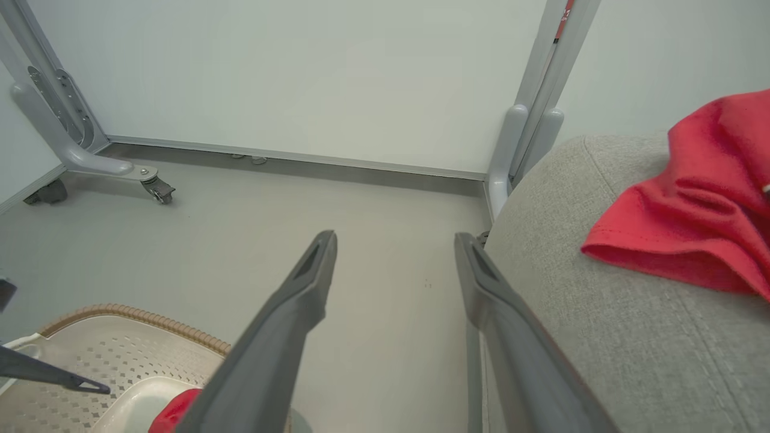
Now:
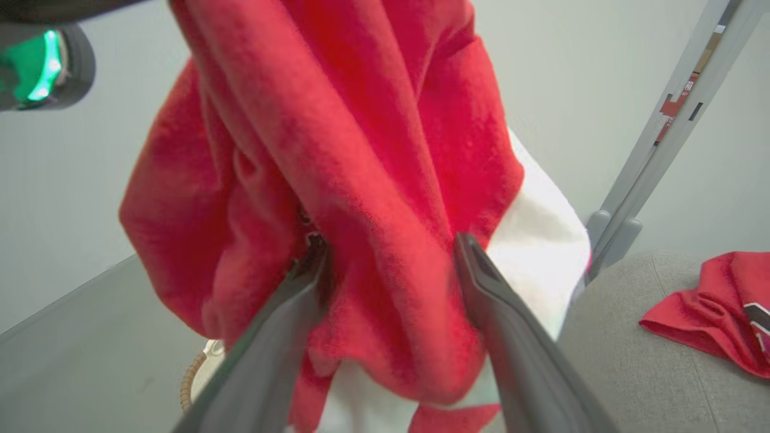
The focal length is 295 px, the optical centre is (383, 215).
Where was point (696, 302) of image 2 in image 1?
[674, 197]
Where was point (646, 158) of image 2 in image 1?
[560, 24]
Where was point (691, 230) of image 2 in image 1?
[617, 111]
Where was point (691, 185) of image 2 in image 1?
[614, 52]
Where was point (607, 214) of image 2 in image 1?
[524, 108]
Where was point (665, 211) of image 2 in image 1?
[587, 93]
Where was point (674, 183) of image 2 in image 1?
[595, 52]
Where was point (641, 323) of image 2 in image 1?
[585, 250]
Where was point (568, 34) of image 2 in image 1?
out of view
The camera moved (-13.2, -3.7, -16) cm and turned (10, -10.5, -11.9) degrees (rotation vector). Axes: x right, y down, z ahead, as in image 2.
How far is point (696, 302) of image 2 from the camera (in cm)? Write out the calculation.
In image 1: (674, 197)
Lens distortion: too large to triangulate
Estimated depth ≈ 28.6 cm
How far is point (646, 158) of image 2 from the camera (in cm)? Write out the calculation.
In image 1: (560, 24)
Lens distortion: too large to triangulate
Estimated depth ≈ 59.7 cm
